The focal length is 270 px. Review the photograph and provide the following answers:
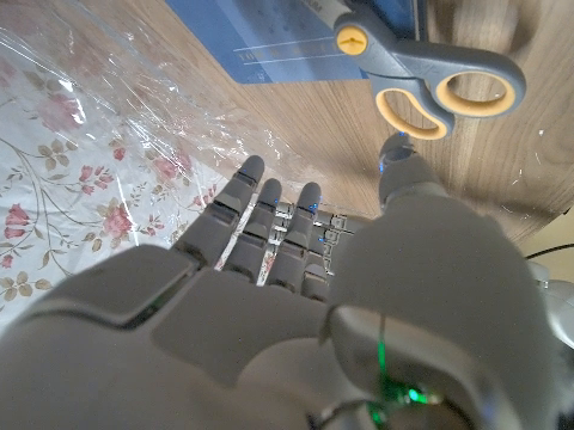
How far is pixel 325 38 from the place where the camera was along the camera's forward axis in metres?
0.170

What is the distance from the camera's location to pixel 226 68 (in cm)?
23.8

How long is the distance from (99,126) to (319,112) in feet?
1.587

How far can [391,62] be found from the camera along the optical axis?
0.149 m

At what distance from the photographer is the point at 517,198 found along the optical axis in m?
0.302

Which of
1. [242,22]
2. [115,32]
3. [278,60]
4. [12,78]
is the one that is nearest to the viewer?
[242,22]

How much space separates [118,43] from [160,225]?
439 millimetres

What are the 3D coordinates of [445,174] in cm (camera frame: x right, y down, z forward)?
(19.3, -4.5, 31.2)

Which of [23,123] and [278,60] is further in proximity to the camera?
[23,123]

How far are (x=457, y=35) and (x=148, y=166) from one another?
0.641 meters

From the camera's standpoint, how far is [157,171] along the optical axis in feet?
2.159

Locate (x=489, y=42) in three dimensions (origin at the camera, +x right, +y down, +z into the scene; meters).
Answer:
(0.121, -0.095, 0.153)

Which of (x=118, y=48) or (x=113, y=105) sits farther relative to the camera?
(x=113, y=105)

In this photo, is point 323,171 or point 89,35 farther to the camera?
point 323,171

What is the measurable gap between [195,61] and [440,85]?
0.249 metres

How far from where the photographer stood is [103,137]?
22.15 inches

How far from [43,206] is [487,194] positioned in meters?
0.718

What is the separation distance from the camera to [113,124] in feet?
1.877

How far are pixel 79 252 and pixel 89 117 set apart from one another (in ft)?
0.812

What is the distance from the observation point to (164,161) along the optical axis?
0.667 meters

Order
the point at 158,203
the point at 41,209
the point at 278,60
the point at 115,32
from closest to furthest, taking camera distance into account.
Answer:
the point at 278,60, the point at 115,32, the point at 41,209, the point at 158,203

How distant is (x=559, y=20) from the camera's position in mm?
130

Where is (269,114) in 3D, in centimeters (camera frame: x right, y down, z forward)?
(-2.1, -11.8, 34.3)
